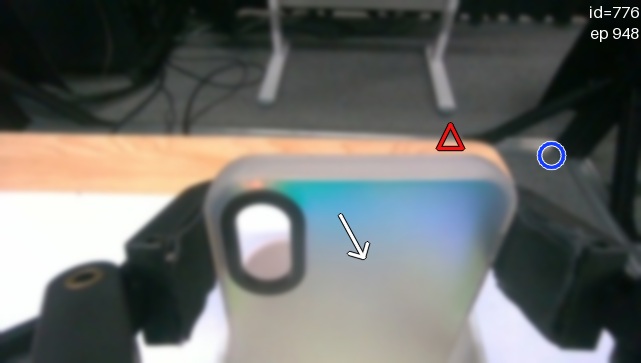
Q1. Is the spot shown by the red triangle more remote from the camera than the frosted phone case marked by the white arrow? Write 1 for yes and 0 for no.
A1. 1

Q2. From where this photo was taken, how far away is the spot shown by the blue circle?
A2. 4 feet

